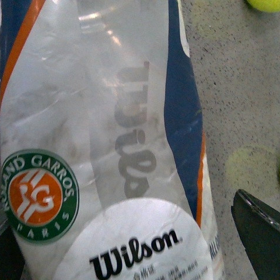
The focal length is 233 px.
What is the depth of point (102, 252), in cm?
6.8
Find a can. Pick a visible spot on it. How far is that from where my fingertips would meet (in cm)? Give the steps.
Where the fingertips would meet: pixel (131, 195), depth ≈ 10.0 cm
Can: pixel (102, 134), depth ≈ 7.3 cm
Forward = object depth - fingertip depth = 7.3 - 10.0 = -2.7 cm
Right of the fingertips ≈ -1.1 cm
Down from the fingertips ≈ -2.5 cm
Distance = √(forward² + right² + down²) = √((-2.7)² + (-1.1)² + (-2.5)²) = 3.8 cm
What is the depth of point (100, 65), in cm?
7.4
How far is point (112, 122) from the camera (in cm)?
7.4
